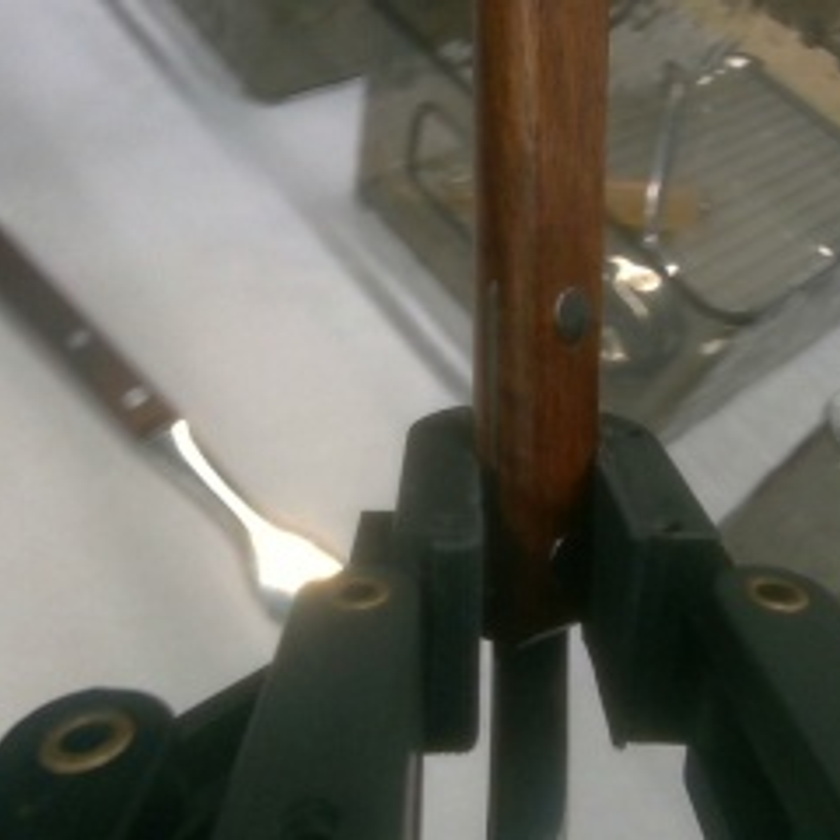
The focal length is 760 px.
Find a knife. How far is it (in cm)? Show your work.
Location: (540, 316)
Opposite edges: (477, 420), (600, 420)
Size in the image = 600 − 477 = 123 px
Real size ≈ 1.4 cm
Distance = focal length × real size ÷ size in the image = 760 × 1.4 ÷ 123 = 8.7 cm
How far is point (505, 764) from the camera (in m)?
0.09
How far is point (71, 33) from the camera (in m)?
0.31
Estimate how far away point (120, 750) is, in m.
0.05
